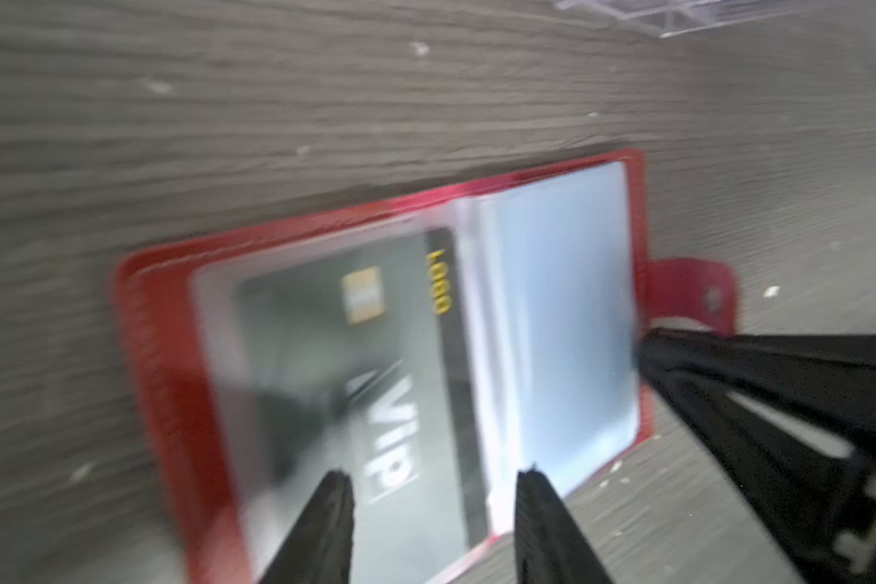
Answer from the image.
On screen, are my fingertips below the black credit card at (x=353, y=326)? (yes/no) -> Yes
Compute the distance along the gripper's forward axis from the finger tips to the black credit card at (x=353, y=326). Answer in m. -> 0.032 meters
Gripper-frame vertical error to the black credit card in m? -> 0.018 meters up
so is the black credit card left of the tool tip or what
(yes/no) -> Yes
